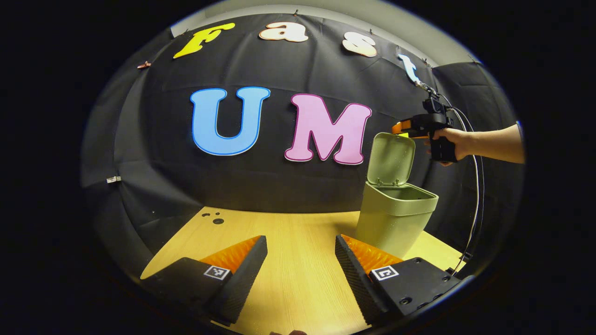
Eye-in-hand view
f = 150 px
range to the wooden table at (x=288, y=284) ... 29 cm.
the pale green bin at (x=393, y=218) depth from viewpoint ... 31 cm.
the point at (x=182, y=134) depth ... 46 cm.
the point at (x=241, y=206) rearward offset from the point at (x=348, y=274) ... 55 cm.
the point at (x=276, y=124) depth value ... 53 cm.
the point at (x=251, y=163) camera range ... 57 cm.
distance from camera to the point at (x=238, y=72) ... 42 cm.
